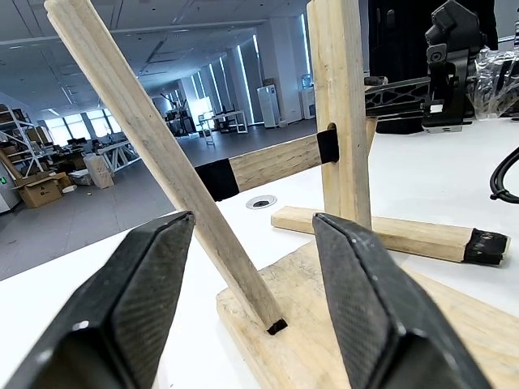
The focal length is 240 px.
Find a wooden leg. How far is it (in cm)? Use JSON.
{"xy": [82, 30], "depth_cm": 12.2}
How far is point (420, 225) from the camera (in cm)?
25.2
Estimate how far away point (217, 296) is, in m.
0.211
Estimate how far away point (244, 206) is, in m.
0.467
